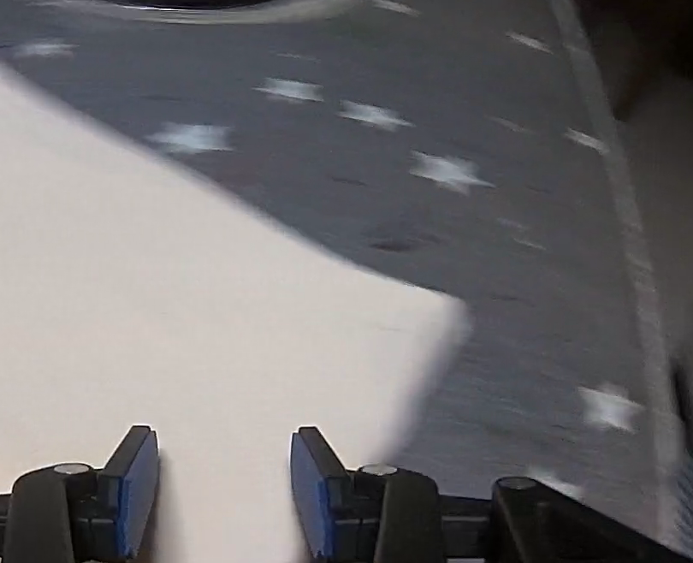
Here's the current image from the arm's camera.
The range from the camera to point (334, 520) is 10 centimetres.
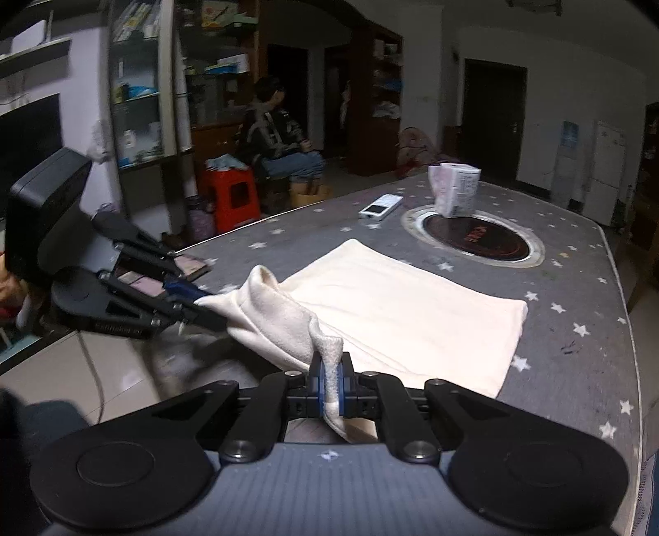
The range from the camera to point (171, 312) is 21 centimetres.
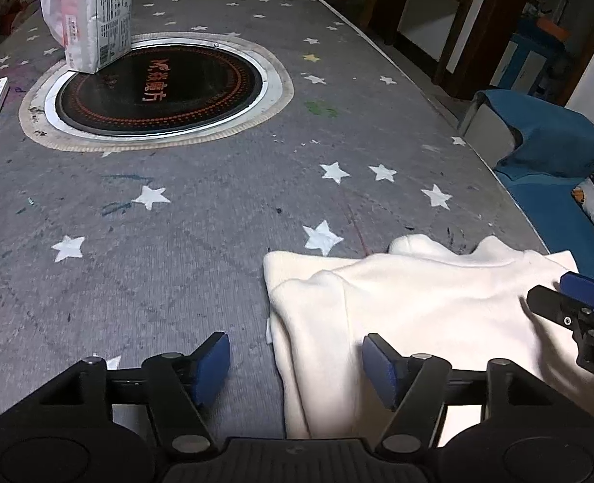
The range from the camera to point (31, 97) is 31 centimetres.
